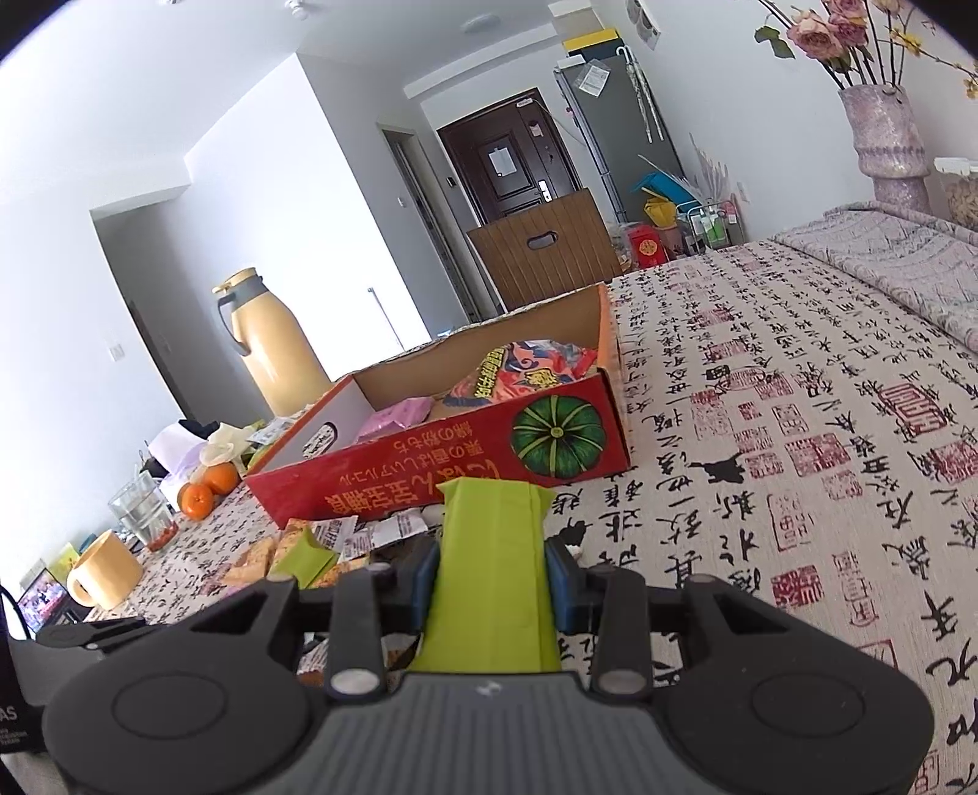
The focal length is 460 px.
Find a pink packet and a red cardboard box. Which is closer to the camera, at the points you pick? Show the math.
Pink packet: at (409, 412), depth: about 50.4 cm
Red cardboard box: at (382, 476), depth: about 32.5 cm
Compare the depths: 32.5 < 50.4
Closer: red cardboard box
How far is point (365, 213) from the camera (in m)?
2.661
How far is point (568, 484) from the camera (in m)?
0.296
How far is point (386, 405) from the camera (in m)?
0.571
